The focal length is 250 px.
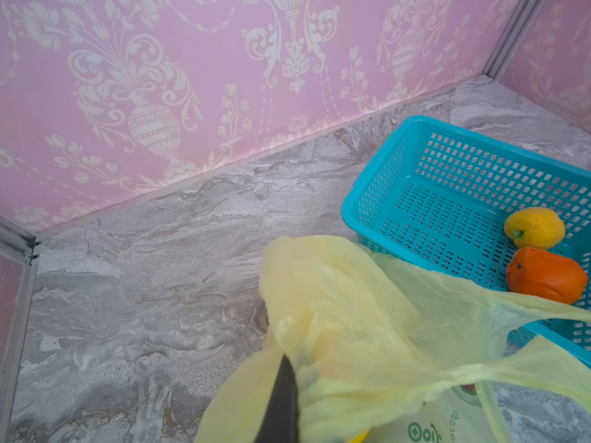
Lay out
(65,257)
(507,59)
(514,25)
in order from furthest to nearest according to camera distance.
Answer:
1. (507,59)
2. (514,25)
3. (65,257)

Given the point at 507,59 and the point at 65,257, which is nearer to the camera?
the point at 65,257

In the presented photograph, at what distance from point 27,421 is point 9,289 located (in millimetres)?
251

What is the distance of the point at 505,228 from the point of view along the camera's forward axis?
399 mm

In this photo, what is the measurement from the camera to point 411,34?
0.528 meters

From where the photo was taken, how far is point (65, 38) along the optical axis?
330 mm

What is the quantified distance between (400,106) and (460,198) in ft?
0.953

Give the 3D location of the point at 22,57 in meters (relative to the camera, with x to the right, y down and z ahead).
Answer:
(-0.357, -0.201, 0.327)

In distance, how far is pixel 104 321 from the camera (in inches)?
15.18

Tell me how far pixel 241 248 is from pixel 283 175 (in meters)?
0.174

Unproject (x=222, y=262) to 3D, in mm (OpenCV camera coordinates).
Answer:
(-123, 65, 426)

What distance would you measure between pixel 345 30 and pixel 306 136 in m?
0.205

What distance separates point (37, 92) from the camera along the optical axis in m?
0.357

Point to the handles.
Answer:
(522, 306)

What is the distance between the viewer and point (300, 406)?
7.1 centimetres

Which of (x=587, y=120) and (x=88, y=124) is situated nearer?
(x=88, y=124)

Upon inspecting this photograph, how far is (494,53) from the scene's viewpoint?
664mm

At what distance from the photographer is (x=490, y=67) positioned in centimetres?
68.8
